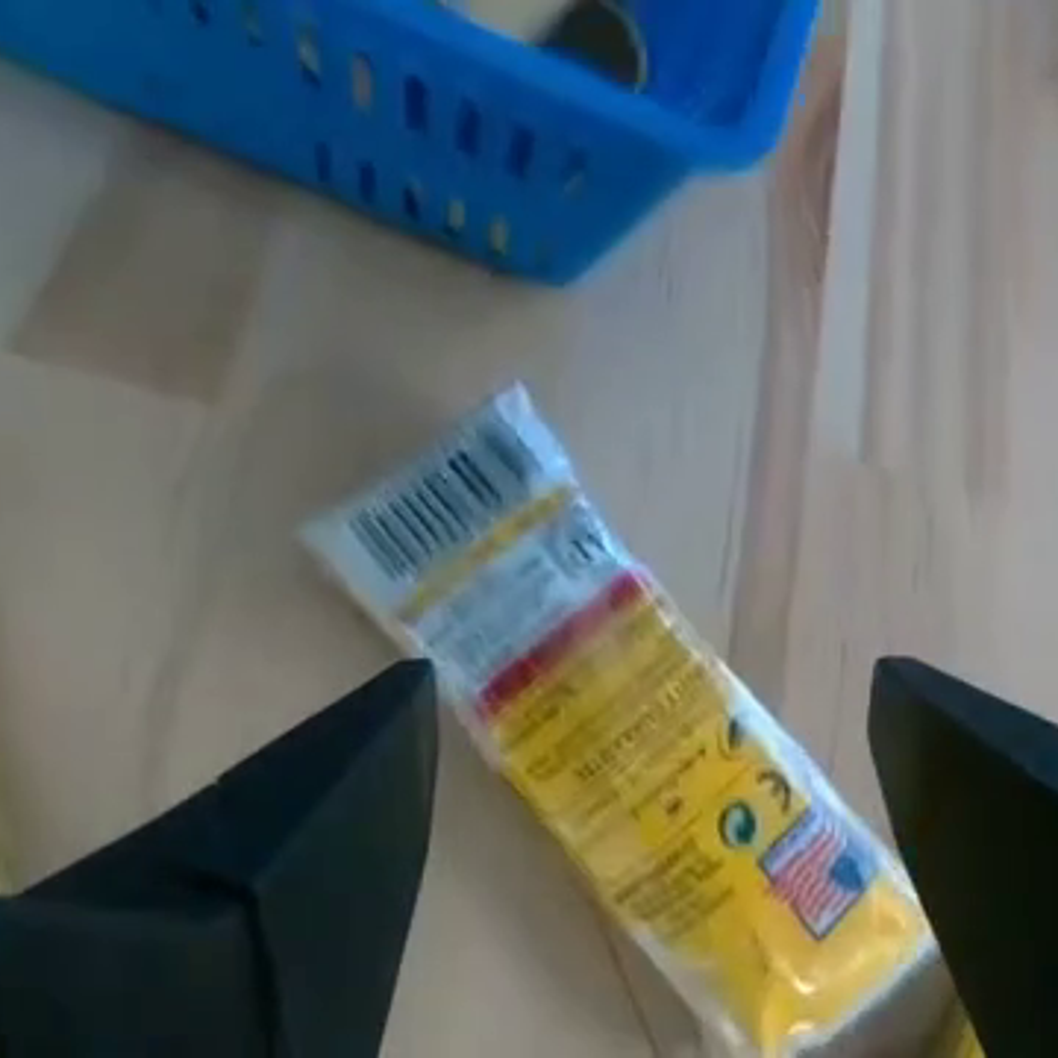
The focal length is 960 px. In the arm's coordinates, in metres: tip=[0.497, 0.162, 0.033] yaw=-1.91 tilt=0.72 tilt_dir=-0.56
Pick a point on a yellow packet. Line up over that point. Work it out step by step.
Yellow packet: at (736, 868)
Where the gripper would land: (637, 712)
Offset right in the image ~ 0.013 m
Offset up in the image ~ -0.020 m
Image right, in the arm's axes = (cos(yaw), sin(yaw)) = (cos(-1.91), sin(-1.91)) = (-0.333, -0.943)
Image up, in the arm's axes = (-sin(yaw), cos(yaw)) = (0.943, -0.333)
Move = offset right * image right + offset up * image up = 0.013 * (-0.333, -0.943) + (-0.020) * (0.943, -0.333) = (-0.023, -0.006) m
Goal = tip + move = (0.497, 0.162) + (-0.023, -0.006) = (0.474, 0.156) m
Length of the move = sqrt((-0.023)**2 + (-0.006)**2) = 0.024 m
Lined up before moving (within 0.02 m)? 0.024 >= 0.02, so no
